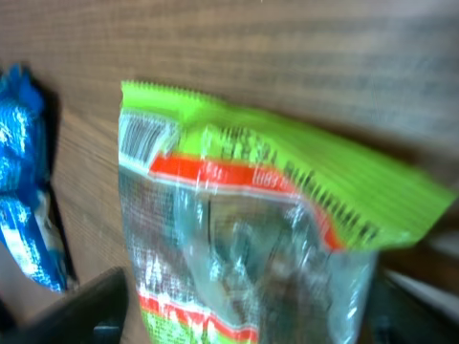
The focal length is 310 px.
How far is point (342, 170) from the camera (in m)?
0.086
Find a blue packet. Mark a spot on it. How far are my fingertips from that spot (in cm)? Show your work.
Where the fingertips would meet: pixel (245, 284), depth ≈ 9.5 cm
Blue packet: pixel (13, 178), depth ≈ 21.9 cm
Ahead = object depth - fingertip depth = 21.9 - 9.5 = 12.4 cm
Right of the fingertips ≈ -16.5 cm
Down from the fingertips ≈ -2.9 cm
Distance = sqrt(ahead^2 + right^2 + down^2) = sqrt(12.4^2 + (-16.5)^2 + (-2.9)^2) = 20.8 cm
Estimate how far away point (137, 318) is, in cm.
21.7
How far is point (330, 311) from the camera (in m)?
0.100
